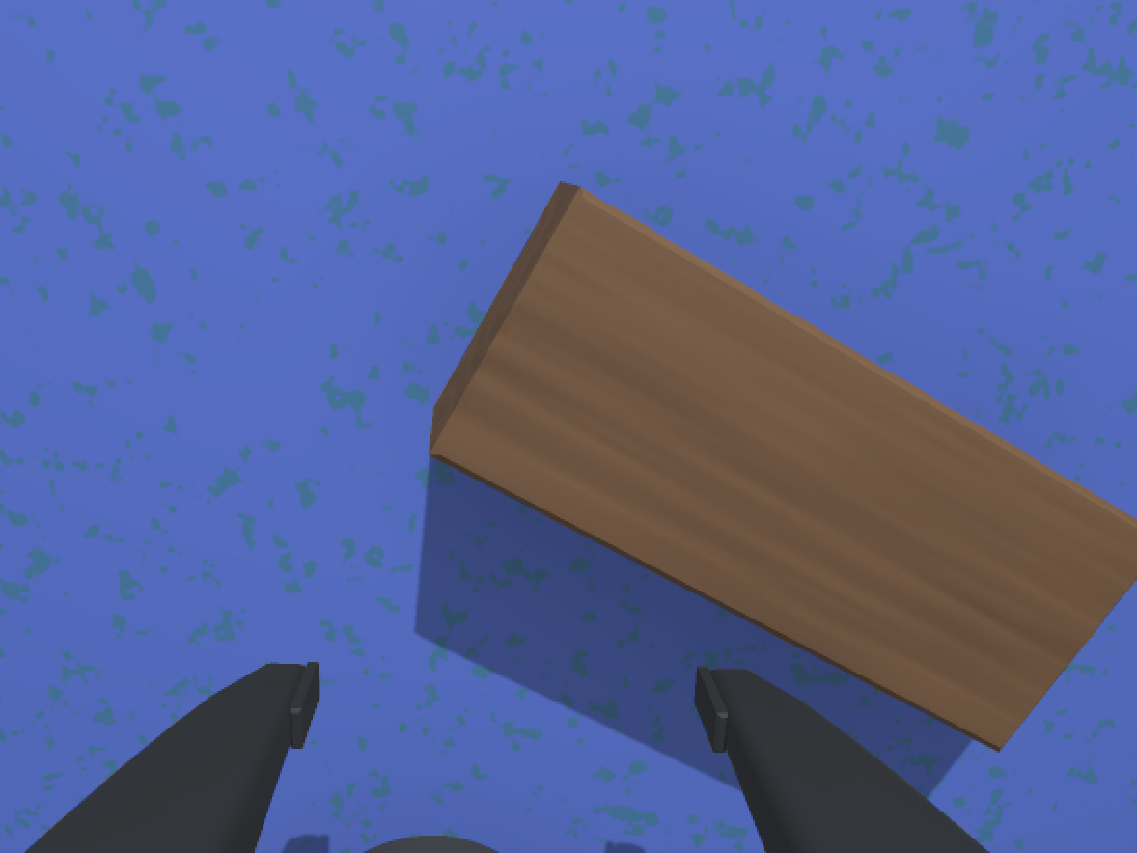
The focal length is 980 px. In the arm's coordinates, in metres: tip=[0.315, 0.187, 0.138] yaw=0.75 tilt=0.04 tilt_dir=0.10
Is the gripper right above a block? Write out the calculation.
Block: at (780, 473)
Spot straight below the gripper: (497, 568)
Offset right in the picture ≈ 0.046 m
Offset up in the picture ≈ 0.033 m
Picture right, in the arm's axes = (cos(yaw), sin(yaw)) = (cos(0.75), sin(0.75)) = (0.732, 0.682)
Picture up, in the arm's axes = (-sin(yaw), cos(yaw)) = (-0.682, 0.732)
Move = offset right · picture right + offset up · picture up = 0.046 · (0.732, 0.682) + 0.033 · (-0.682, 0.732) = (0.011, 0.056) m
Target = tip + move = (0.315, 0.187) + (0.011, 0.056) = (0.326, 0.243) m
Distance to move = √(0.011² + 0.056²) = 0.057 m
Lined up (within 0.02 m)? 0.057 ≥ 0.02, so no
